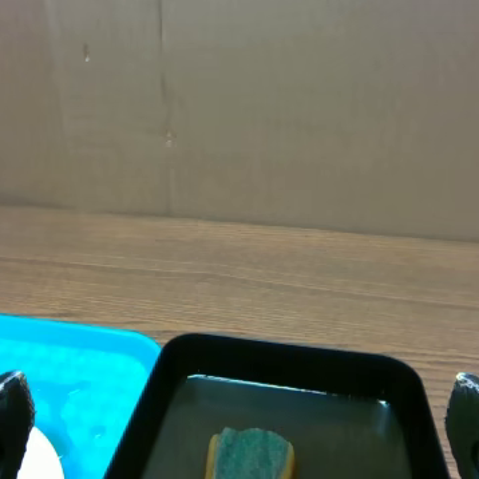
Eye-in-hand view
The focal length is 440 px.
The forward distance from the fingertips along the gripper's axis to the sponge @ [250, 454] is 0.107 m.
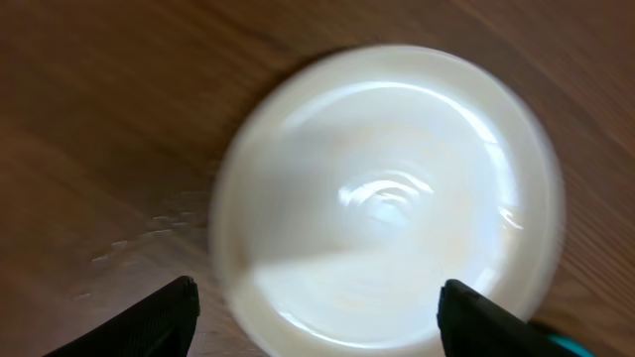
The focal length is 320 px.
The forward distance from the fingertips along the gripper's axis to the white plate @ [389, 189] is 0.100 m.
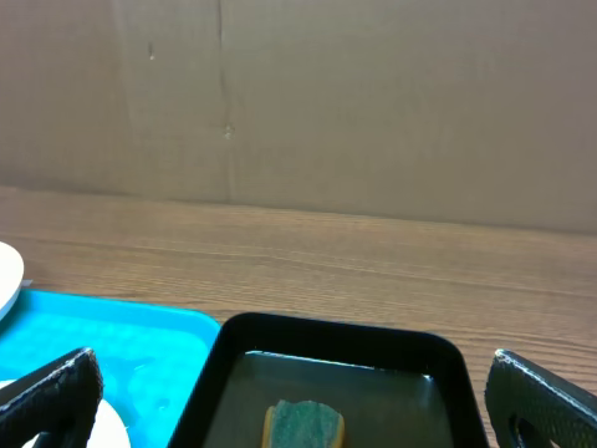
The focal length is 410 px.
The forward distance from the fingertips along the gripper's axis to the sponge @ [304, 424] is 0.107 m.
